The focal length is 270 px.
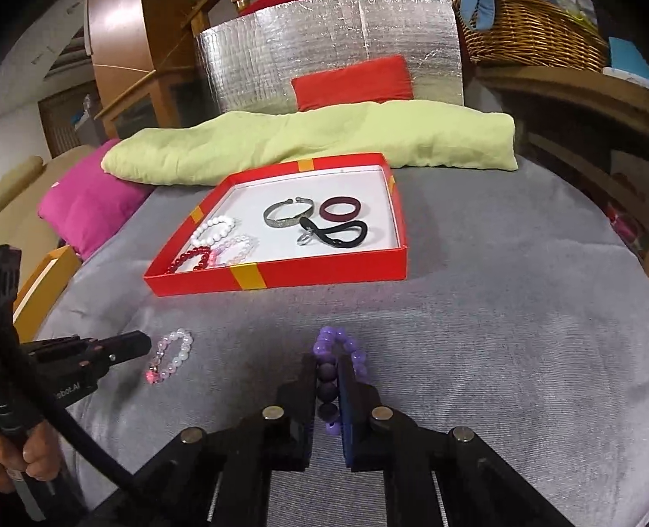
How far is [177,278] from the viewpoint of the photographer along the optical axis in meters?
0.232

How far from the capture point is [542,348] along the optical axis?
13.1 cm

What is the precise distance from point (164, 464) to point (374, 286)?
18.5cm

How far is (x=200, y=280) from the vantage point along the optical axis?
9.01 inches

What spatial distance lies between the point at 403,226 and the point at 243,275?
0.459ft

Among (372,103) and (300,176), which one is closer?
(300,176)

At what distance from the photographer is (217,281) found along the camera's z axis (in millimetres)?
227

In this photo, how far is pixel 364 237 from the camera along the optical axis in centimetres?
23.8

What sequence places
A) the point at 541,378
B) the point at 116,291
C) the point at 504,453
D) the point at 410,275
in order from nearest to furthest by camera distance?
the point at 504,453 → the point at 541,378 → the point at 410,275 → the point at 116,291

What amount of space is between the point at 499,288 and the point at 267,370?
191mm

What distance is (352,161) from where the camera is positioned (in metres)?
0.405

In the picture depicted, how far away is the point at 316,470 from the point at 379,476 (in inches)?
1.33

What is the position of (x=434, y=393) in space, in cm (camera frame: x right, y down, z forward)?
(6.4, 7.4, 13.0)

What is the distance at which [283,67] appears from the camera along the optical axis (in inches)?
32.14

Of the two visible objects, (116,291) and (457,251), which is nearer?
(457,251)

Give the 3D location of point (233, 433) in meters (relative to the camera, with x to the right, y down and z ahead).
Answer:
(-0.028, 0.050, 0.063)

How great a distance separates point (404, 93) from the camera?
734 millimetres

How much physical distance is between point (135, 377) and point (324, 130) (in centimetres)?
46.7

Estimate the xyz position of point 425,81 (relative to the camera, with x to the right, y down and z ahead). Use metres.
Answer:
(0.359, -0.670, 0.742)

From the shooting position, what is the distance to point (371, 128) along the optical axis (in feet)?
1.437

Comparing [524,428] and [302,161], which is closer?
[524,428]

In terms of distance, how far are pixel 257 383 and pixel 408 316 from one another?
0.113 metres

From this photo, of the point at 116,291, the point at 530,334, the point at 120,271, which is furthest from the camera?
the point at 120,271
